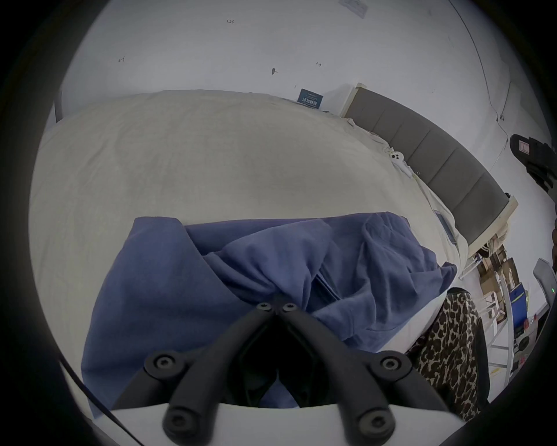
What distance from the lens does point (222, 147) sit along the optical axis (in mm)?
246

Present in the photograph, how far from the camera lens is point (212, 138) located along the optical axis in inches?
10.12

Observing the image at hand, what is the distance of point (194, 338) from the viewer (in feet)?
0.285

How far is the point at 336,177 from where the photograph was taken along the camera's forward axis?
297 mm

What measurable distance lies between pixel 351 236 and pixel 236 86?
3.483 ft

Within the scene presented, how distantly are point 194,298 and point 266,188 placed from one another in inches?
6.18

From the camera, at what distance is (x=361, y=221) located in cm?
19.2

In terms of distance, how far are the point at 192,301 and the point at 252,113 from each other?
1.607ft

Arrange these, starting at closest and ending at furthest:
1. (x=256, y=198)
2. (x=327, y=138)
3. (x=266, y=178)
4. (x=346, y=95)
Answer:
(x=256, y=198), (x=266, y=178), (x=327, y=138), (x=346, y=95)

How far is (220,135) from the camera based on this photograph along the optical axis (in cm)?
27.4

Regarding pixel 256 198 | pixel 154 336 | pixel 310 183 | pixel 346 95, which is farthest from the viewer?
pixel 346 95

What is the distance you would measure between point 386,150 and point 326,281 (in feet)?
2.701

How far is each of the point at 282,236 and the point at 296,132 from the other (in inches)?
14.21

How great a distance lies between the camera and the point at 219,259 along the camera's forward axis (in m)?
0.121

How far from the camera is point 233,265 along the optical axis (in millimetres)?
118

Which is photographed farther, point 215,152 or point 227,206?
point 215,152

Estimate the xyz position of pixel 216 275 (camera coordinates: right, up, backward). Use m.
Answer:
(-0.048, -0.040, -0.116)

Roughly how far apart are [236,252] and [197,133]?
268 mm

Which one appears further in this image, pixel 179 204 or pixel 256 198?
pixel 256 198

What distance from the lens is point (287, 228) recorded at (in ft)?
0.448

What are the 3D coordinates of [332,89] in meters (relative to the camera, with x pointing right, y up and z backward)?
(0.384, 0.955, -0.878)

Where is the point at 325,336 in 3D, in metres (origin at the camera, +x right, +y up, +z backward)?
(0.021, -0.052, -0.062)

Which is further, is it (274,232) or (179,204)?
(179,204)
